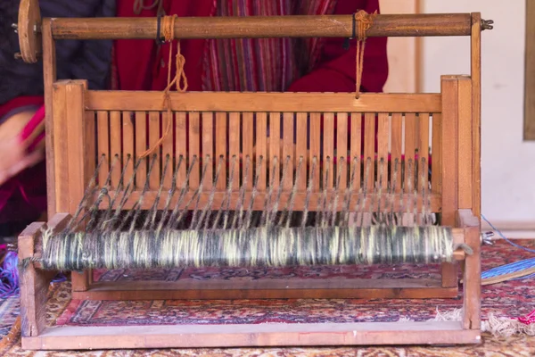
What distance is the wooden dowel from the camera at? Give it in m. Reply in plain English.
The camera is 1.52 meters from the wooden dowel.
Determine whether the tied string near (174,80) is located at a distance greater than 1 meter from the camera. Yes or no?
yes
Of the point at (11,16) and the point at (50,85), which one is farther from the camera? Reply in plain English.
The point at (11,16), I'd say.
